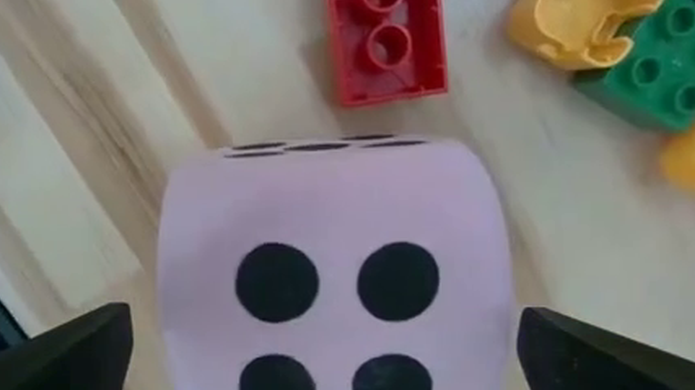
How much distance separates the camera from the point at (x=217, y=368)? The point at (x=217, y=368) sits about 0.099 meters away.
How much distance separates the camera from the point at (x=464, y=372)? The point at (x=464, y=372) sits about 0.105 meters away.
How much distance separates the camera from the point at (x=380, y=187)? The point at (x=380, y=187) sits about 0.099 meters away.
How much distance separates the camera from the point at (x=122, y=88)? The point at (x=122, y=88) sits about 0.172 meters away.
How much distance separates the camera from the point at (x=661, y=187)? The point at (x=661, y=187) sits about 0.198 meters away.
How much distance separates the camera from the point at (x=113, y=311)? The point at (x=113, y=311) sits about 0.094 meters away.
